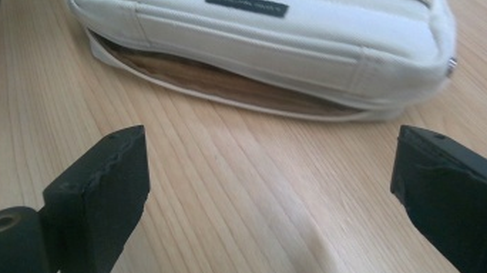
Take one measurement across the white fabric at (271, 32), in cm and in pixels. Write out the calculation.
Real span ~ 19.9 cm
Opposite edges: (97, 32), (454, 32)
Apparent span = 454 - 97 = 357 px
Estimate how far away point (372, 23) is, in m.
0.150
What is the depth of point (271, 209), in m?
0.155
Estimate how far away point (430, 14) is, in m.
0.164
